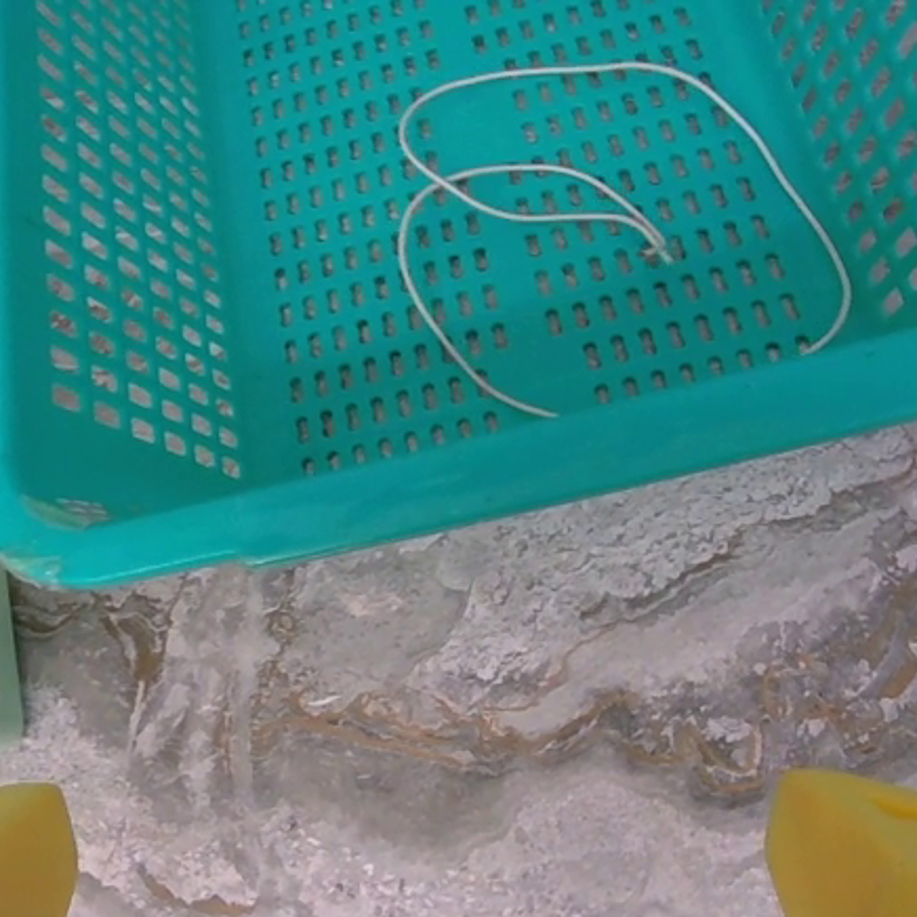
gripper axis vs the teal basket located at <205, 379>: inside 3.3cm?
no

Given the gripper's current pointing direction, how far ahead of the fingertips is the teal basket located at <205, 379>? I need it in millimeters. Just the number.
185

